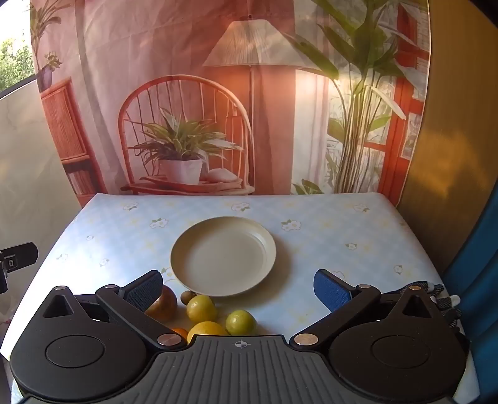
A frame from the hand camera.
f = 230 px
Question: What's the actual width across the plate at pixel (x=223, y=255)? Roughly is fine. Spell it out.
Answer: Nineteen centimetres

